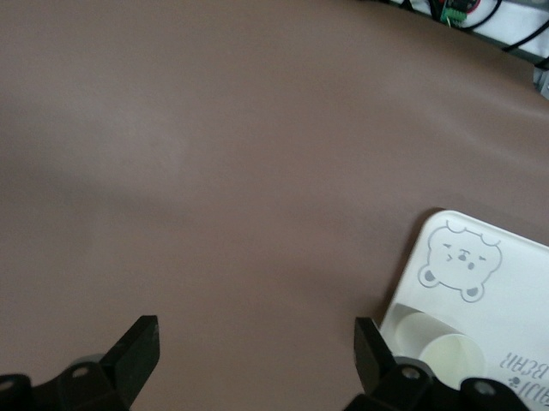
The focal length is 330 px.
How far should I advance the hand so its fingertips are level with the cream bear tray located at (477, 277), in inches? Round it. 10 in
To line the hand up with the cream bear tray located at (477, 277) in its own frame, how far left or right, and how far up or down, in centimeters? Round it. right: 27 cm, down: 5 cm
